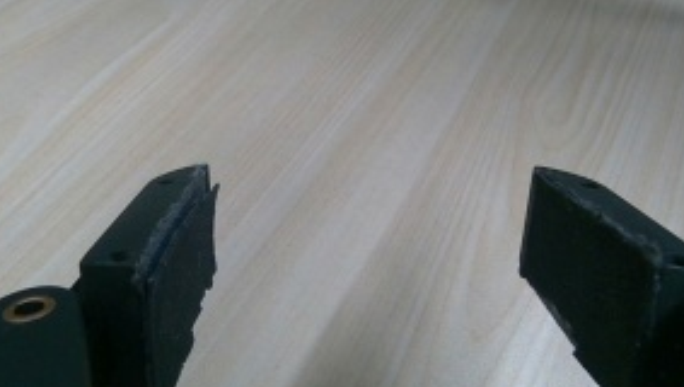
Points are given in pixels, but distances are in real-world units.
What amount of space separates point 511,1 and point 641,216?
0.19 m

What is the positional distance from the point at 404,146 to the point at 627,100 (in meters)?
0.10

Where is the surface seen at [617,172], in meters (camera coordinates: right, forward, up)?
(0.101, 0.194, 0.008)

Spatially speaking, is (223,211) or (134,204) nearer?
(134,204)

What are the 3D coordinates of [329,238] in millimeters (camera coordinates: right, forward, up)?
(-4, 169, -14)

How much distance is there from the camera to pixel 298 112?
195mm

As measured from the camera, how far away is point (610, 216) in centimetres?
8.2

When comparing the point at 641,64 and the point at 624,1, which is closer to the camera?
the point at 641,64

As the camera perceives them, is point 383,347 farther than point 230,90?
No

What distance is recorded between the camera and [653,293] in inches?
2.82

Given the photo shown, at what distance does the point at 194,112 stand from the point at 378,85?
0.234 feet

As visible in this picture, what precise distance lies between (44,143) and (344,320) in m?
0.12

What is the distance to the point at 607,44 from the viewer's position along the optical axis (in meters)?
0.23

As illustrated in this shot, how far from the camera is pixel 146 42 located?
0.21 m

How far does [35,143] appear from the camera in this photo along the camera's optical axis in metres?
0.18

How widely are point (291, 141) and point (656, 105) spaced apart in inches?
5.89

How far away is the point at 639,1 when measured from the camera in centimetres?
25.3

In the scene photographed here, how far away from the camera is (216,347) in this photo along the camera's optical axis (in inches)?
5.79

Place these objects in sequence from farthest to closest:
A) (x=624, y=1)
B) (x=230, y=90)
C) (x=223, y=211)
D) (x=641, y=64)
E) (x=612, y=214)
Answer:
(x=624, y=1), (x=641, y=64), (x=230, y=90), (x=223, y=211), (x=612, y=214)

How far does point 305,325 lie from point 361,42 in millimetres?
123

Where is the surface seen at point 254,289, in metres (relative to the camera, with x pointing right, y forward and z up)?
(-0.026, 0.157, -0.028)

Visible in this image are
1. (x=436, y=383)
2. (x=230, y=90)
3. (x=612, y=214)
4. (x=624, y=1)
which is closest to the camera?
(x=612, y=214)

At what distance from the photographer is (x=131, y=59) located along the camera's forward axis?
0.661 ft
